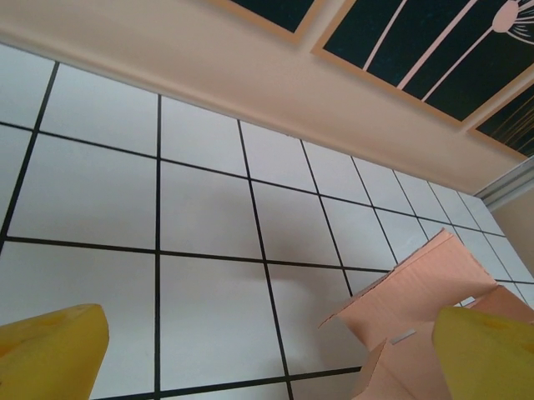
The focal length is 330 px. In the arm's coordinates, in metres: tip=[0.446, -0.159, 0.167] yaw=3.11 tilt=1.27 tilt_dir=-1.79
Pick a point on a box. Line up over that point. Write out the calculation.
Box: at (417, 292)
Going straight down, the gripper lands: below the picture
Gap right in the picture ≈ 0.131 m
Gap up in the picture ≈ 0.061 m
Picture right, in the arm's axes = (cos(yaw), sin(yaw)) = (cos(3.11), sin(3.11)) = (-1.000, 0.032)
Picture up, in the arm's axes = (-sin(yaw), cos(yaw)) = (-0.032, -1.000)
Move = gap right × picture right + gap up × picture up = 0.131 × (-1.000, 0.032) + 0.061 × (-0.032, -1.000) = (-0.133, -0.057) m
Target = tip + move = (0.446, -0.159) + (-0.133, -0.057) = (0.313, -0.216) m
Length of the move = √((-0.133)² + (-0.057)²) = 0.145 m
Lined up before moving (within 0.02 m)? 0.145 ≥ 0.02, so no
